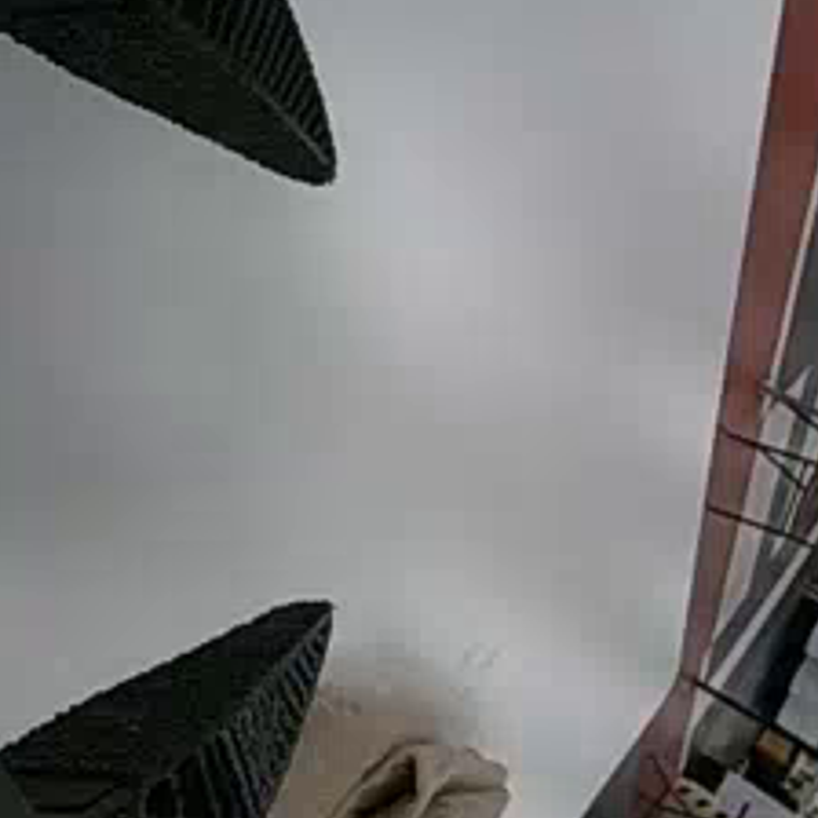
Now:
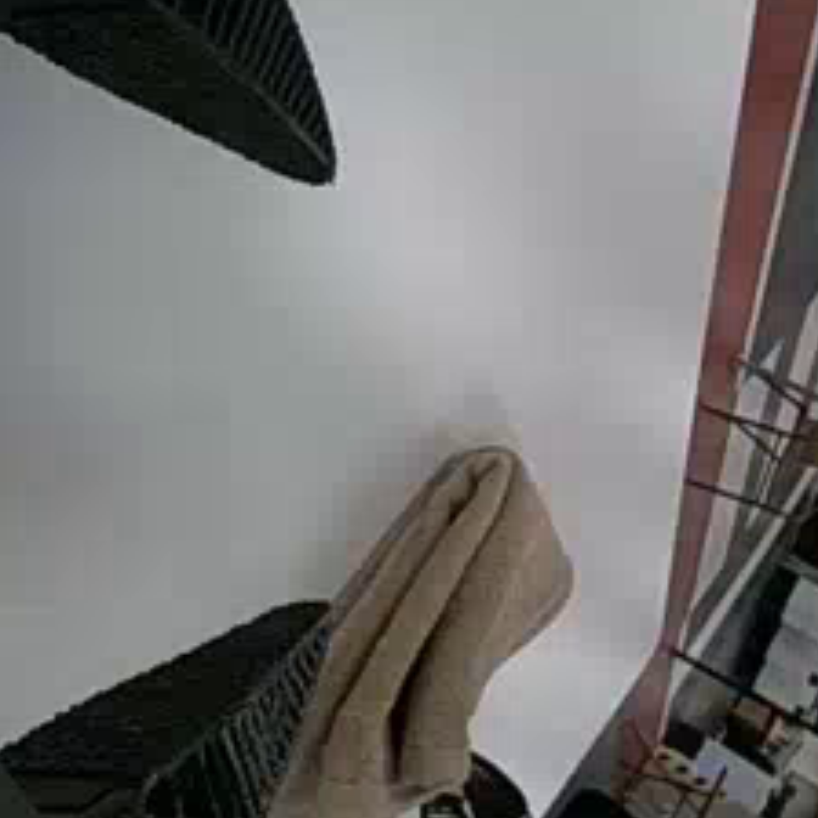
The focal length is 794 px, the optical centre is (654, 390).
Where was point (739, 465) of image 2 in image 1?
[764, 494]
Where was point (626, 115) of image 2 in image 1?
[641, 133]
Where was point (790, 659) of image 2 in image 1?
[814, 692]
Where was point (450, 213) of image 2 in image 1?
[452, 232]
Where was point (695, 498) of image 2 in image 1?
[718, 526]
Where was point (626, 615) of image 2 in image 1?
[641, 649]
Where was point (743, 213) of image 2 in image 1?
[770, 240]
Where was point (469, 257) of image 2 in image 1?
[472, 278]
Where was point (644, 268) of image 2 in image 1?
[661, 292]
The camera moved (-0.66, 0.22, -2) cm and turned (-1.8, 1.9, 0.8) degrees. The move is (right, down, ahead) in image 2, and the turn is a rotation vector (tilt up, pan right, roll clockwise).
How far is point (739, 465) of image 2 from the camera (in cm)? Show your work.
In image 1: (764, 494)
Lens distortion: small
Without the rotation = (764, 494) rotated by (1.8, -1.9, -0.8) degrees = (738, 467)
Shift in y = 467 − 465 = 2 px, too small to triangulate
Depth ≈ 461.8 cm
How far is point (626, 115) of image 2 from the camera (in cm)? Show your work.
In image 1: (641, 133)
Lens distortion: small
Without the rotation = (641, 133) rotated by (1.8, -1.9, -0.8) degrees = (611, 105)
Shift in x = 611 − 626 = -15 px
Pixels from centre = 611 − 654 = -43 px
Depth = (focal length × move right − pixels from centre × move ahead) / shift = (794 × (-0.66) − (-43) × (-2)) / (-15) = (-524.04 − 86) / (-15) = -610.04 / (-15) = 40.7 cm
